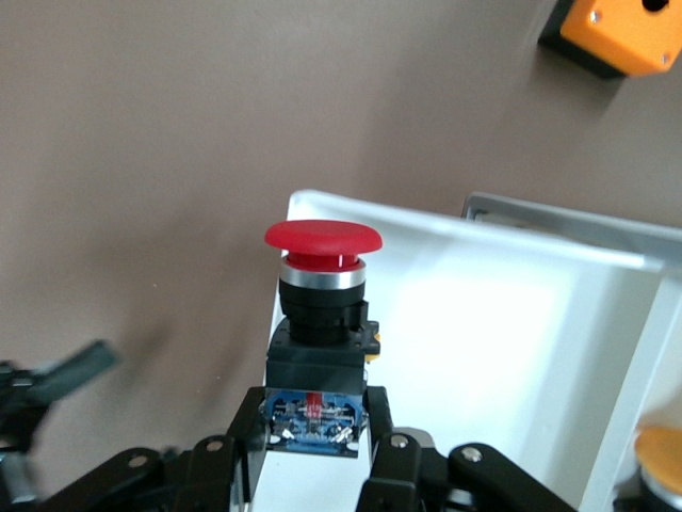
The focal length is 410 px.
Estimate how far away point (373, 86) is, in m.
0.348
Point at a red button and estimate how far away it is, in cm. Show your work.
Pixel: (321, 245)
Opposite edges: (272, 245), (380, 245)
Apparent size = 380 - 272 = 108 px
True size ~ 3.7 cm
Distance from the camera = focal length * true size / apparent size = 410 * 3.7 / 108 = 14.0 cm
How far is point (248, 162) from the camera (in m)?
0.356
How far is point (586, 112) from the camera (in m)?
0.368
